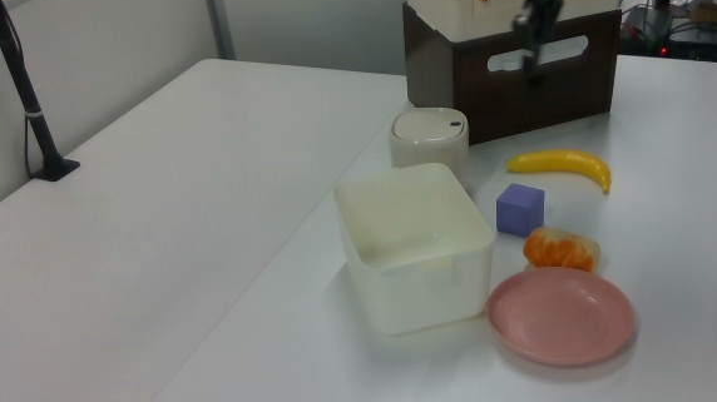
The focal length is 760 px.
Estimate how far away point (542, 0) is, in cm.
108.1
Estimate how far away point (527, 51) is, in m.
1.15
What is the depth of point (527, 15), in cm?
107.8
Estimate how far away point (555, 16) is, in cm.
115.1
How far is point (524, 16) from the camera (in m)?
1.08
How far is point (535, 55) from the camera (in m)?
1.15
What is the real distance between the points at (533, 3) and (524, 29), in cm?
3.9
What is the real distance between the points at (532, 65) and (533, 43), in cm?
5.3
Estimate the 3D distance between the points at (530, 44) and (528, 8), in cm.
5.2
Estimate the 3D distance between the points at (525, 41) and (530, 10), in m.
0.05
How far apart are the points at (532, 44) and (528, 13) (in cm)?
4.9
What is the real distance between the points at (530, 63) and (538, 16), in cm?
7.9
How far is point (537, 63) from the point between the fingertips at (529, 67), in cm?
1.3
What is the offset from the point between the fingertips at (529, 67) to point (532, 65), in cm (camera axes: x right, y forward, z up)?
0.1, -1.5, -0.2
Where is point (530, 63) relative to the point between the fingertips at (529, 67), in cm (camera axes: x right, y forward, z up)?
-0.2, -2.3, 0.0
